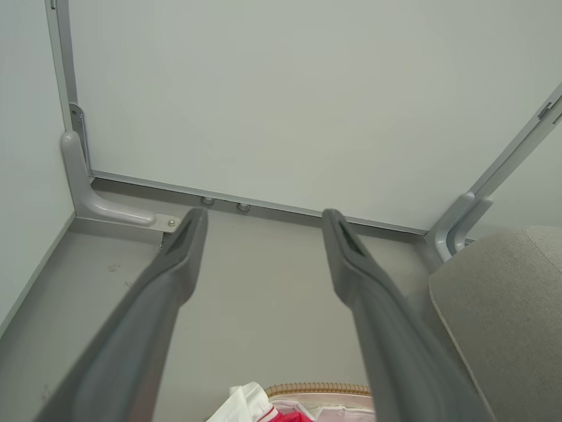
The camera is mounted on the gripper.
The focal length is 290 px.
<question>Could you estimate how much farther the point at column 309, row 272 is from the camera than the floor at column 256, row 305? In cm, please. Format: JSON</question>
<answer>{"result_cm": 11.4}</answer>
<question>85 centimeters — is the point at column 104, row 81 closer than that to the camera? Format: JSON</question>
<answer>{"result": true}</answer>
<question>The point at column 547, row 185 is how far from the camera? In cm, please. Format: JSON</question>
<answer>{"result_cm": 81.2}</answer>
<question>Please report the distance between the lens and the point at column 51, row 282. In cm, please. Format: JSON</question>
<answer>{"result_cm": 49.9}</answer>
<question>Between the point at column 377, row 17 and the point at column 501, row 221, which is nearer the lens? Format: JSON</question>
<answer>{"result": "point at column 377, row 17"}</answer>
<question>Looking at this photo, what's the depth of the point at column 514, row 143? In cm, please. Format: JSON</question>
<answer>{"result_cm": 70.5}</answer>
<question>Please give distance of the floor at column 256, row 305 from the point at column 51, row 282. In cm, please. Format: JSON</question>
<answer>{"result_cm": 40.4}</answer>
